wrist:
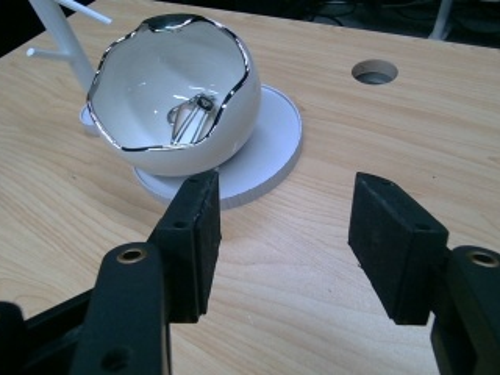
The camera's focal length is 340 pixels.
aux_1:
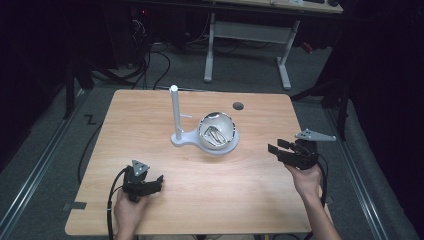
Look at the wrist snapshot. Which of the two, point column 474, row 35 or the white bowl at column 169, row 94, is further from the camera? point column 474, row 35
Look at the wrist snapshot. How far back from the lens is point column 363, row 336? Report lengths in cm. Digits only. 21.0
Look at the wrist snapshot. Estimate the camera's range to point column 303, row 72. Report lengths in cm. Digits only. 39.5
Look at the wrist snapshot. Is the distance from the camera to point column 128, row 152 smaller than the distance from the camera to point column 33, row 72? Yep.
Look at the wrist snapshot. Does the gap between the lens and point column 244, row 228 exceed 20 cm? Yep.
